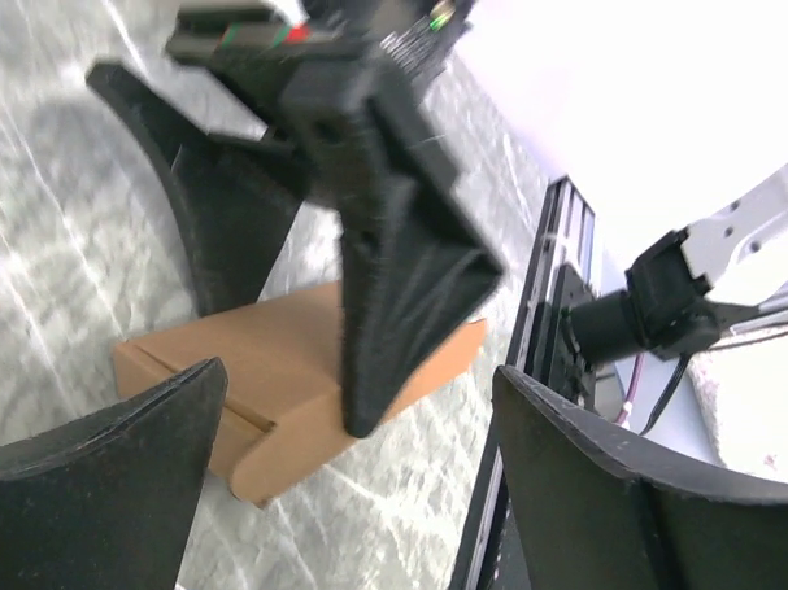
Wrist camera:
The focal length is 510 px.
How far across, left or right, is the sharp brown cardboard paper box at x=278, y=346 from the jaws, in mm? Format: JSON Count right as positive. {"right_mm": -32}
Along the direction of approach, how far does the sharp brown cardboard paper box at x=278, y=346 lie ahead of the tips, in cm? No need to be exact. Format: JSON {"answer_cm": 3}
